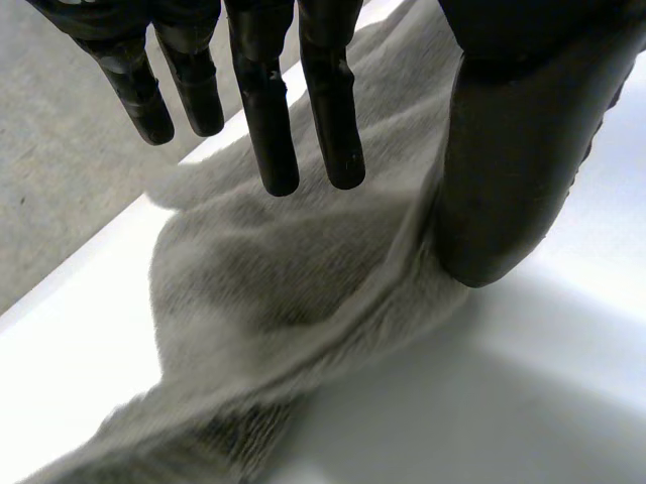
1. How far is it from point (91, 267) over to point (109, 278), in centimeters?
My estimate is 7.6 cm.
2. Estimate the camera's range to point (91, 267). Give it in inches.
Depth: 20.5 in.
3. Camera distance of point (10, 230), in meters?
I'd say 0.565 m.
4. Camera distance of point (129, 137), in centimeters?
That's 63.1 cm.
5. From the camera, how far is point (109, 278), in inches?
Around 18.4 in.
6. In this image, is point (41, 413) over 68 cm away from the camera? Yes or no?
no
